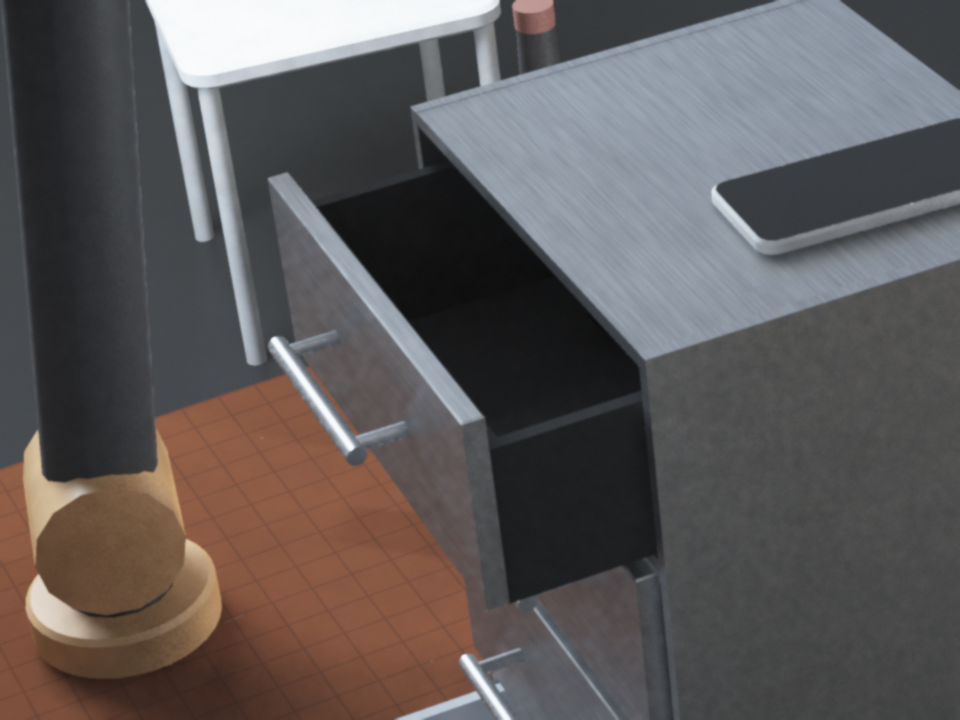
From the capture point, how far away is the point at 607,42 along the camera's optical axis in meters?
4.826

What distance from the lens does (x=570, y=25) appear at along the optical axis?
4.895 meters

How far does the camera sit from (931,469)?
147.2cm

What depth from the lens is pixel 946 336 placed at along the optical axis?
4.709 ft

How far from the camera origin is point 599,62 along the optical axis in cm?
163.8

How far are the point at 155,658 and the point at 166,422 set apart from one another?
31.9cm

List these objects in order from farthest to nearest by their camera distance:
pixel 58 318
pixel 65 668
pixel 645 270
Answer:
pixel 65 668 > pixel 58 318 > pixel 645 270

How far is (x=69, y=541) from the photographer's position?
1.967 metres

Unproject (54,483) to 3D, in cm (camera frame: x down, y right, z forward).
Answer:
(8.3, -28.6, 198.0)

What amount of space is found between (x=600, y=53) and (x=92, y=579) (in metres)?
0.571

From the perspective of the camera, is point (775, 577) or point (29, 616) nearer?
point (775, 577)

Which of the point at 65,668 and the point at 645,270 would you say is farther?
the point at 65,668

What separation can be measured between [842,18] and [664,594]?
384 mm

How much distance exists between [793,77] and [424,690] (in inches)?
22.54

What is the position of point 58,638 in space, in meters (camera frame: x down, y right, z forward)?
(0.191, -0.289, 2.017)

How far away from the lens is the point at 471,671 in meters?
1.679

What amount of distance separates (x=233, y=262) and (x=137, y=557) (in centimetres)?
204.5

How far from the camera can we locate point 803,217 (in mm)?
1451

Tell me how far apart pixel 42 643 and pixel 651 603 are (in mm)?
698

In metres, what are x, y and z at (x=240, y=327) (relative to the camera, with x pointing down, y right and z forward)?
(-0.046, -0.341, 4.187)

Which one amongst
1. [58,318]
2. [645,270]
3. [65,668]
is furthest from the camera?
[65,668]

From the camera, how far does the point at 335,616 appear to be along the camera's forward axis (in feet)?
6.749
